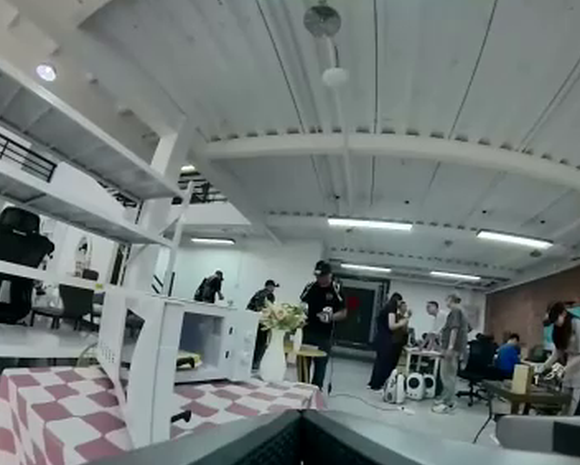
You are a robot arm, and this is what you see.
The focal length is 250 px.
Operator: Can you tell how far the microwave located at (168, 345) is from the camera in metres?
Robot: 0.27 m
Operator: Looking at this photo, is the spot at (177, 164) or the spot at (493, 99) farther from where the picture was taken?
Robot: the spot at (177, 164)
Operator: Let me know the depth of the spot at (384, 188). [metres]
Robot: 3.23 m
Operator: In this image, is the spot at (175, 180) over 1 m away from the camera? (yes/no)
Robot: yes
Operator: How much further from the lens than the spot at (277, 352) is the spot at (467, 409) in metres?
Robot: 1.58 m
